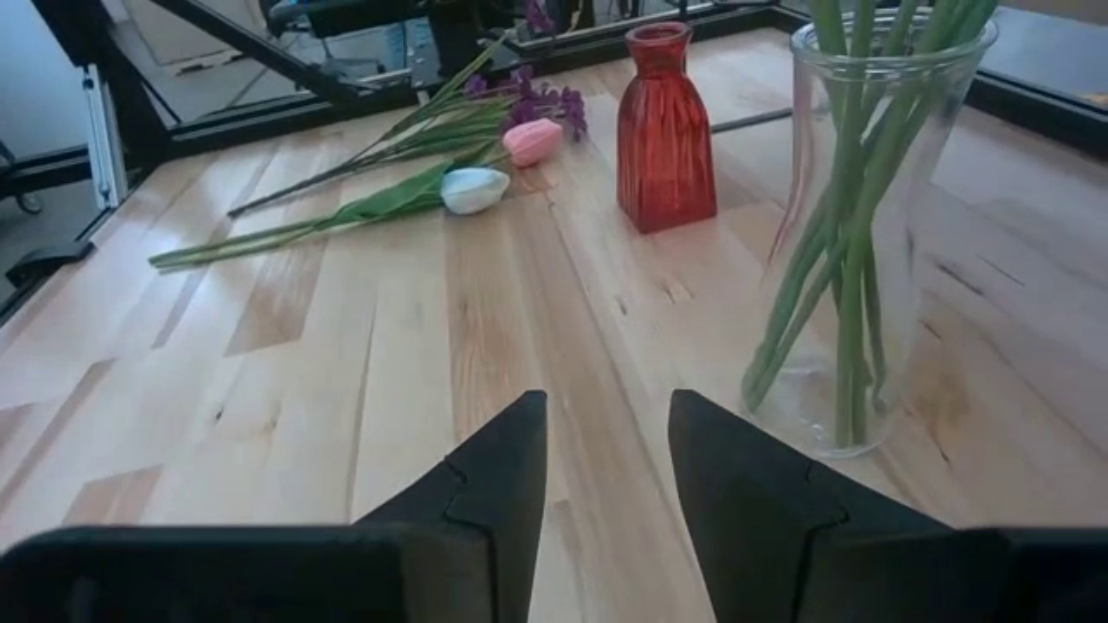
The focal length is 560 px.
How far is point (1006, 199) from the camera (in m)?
0.322
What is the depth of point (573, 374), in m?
0.266
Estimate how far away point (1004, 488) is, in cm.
19.1
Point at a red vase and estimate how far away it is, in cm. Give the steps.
Position in the image: (667, 182)
Opposite edges: (619, 131), (709, 123)
Size in pixels = √((709 - 619)² + (131 - 123)²) = 90 px
Real size ≈ 5.3 cm
Depth = focal length · real size / size in pixels = 560 · 5.3 / 90 = 33.0 cm
